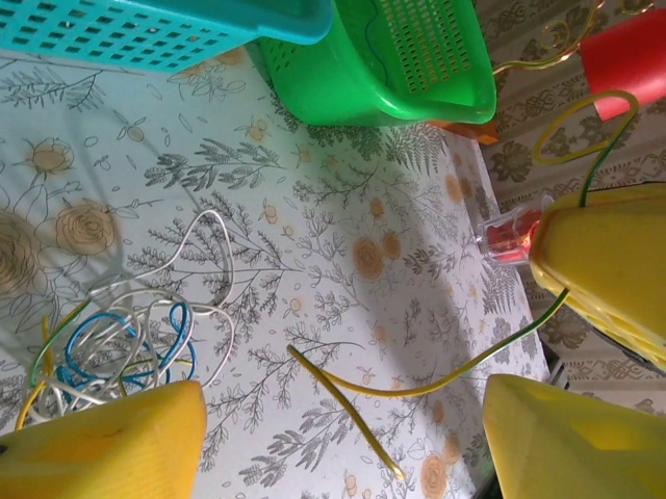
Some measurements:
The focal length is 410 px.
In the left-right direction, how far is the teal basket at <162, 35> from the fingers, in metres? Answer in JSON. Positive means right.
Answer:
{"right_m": -0.087}
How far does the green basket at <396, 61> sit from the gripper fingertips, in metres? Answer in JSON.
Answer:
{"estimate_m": 0.448}
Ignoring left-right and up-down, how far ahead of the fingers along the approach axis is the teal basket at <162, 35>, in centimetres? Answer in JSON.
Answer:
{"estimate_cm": 15.1}
